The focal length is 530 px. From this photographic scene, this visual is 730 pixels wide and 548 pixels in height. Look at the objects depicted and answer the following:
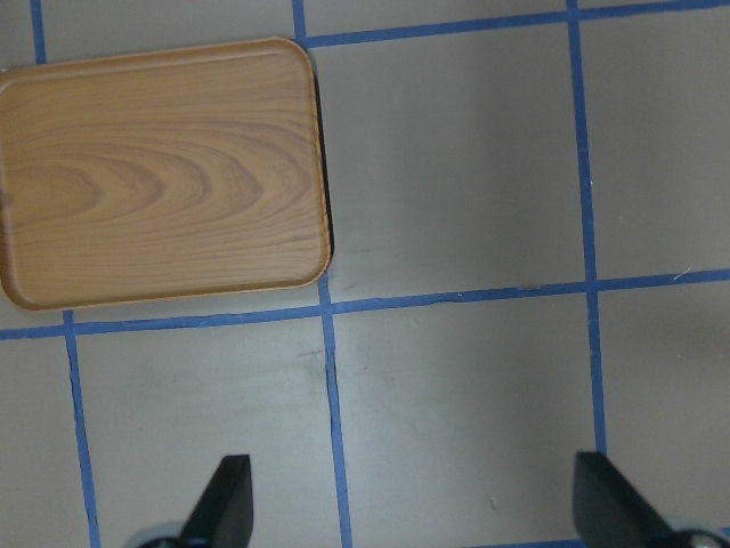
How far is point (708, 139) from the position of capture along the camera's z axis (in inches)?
18.48

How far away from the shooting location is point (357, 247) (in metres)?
0.485

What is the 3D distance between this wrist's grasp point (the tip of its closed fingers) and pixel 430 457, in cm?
35.5

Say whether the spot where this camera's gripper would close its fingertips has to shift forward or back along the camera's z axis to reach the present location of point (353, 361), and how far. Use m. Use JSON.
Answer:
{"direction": "forward", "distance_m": 0.330}

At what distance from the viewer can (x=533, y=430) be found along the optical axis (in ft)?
1.605

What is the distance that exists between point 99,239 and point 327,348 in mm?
235

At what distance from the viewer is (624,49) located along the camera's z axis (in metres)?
0.467

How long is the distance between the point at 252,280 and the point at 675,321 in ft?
1.275

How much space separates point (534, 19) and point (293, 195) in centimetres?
26.6

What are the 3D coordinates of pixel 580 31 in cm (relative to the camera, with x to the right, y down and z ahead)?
(18.6, -21.5, 46.8)

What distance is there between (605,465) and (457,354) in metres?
0.353

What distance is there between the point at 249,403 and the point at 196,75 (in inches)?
12.02

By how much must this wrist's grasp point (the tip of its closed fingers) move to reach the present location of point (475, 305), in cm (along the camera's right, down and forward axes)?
(8.4, -2.9, 32.4)

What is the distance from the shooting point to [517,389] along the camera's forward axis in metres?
0.487

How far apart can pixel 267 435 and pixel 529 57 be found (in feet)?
1.381

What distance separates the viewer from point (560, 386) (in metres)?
0.486

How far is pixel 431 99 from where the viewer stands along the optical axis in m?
0.475

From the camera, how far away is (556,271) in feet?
1.575

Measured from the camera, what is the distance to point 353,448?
49.6 cm

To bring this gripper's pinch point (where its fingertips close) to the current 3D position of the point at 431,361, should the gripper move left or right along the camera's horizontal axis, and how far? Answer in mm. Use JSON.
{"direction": "right", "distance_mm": 45}

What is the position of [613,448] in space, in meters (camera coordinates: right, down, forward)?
(0.225, 0.162, 0.488)

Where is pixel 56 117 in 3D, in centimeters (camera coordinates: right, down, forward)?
(-28.9, -14.4, 48.5)
